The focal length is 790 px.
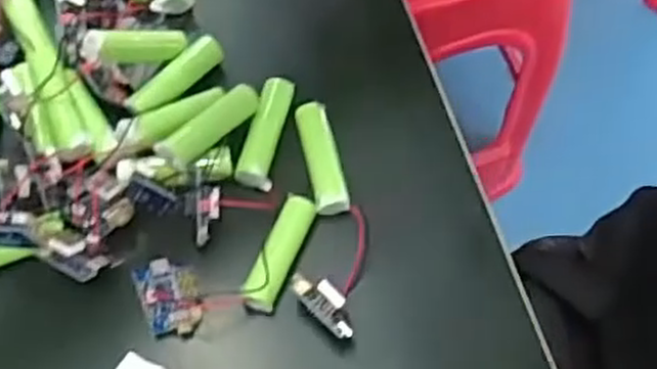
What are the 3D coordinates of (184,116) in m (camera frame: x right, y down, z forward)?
(-0.064, -0.030, 0.349)

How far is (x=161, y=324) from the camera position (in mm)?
314

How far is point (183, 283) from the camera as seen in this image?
31.7 centimetres

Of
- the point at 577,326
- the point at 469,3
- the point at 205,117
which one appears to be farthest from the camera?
the point at 469,3

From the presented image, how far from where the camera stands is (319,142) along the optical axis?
1.179 ft

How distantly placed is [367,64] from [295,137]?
0.094 metres

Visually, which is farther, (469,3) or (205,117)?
(469,3)

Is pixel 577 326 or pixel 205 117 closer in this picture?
pixel 205 117

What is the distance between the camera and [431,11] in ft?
2.617

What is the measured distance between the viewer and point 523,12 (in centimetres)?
85.8

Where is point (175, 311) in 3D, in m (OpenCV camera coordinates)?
(-0.063, 0.052, 0.315)

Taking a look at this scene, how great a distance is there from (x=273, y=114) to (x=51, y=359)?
22.2 cm

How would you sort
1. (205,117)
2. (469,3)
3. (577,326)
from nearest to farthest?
(205,117) < (577,326) < (469,3)

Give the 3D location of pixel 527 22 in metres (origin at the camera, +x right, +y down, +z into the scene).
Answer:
(0.210, -0.170, 0.872)

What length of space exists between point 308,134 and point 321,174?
19 mm

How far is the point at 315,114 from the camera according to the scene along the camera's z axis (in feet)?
1.179

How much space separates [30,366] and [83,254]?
0.573 feet

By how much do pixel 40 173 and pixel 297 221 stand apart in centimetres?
10.8

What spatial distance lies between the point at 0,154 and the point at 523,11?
64.7 centimetres

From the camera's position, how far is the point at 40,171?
1.045 feet

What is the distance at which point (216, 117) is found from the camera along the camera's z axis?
343mm

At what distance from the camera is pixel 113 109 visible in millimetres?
356
